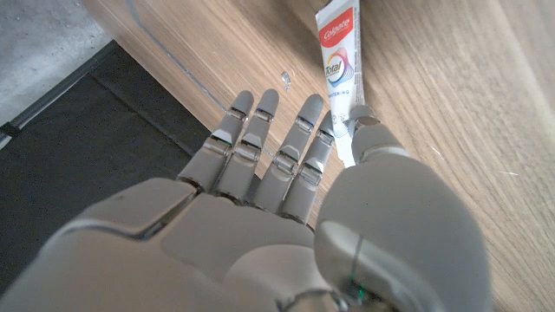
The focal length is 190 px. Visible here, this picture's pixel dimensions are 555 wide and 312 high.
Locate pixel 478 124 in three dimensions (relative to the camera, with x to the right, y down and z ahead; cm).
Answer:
(13.1, -2.4, 12.8)

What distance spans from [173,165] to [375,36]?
2.026ft

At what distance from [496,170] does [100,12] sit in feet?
2.38

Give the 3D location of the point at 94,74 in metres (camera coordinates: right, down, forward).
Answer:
(-0.529, -0.231, 0.548)

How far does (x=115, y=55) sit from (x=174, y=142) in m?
0.28

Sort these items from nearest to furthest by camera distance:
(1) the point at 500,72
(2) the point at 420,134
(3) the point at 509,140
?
(1) the point at 500,72, (3) the point at 509,140, (2) the point at 420,134

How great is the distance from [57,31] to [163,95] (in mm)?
249

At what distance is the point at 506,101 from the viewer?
0.363 feet

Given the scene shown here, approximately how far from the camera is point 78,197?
515 millimetres

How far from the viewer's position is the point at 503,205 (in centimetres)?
16.0

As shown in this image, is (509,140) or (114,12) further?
(114,12)

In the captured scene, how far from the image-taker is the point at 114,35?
1.677ft

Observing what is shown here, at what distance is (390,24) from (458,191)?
15.4cm

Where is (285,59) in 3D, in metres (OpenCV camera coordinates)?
(0.005, -0.096, 0.193)

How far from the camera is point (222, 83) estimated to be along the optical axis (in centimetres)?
32.0

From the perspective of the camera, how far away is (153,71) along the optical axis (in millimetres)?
525

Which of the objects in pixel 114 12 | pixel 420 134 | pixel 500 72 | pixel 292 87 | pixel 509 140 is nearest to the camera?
pixel 500 72

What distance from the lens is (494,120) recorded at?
0.395 feet

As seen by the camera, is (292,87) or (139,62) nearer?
(292,87)

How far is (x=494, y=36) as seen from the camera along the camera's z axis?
9.6 centimetres

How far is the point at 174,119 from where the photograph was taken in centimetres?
60.7

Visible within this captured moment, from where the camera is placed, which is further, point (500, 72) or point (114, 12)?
point (114, 12)

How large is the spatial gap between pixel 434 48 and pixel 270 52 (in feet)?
0.46
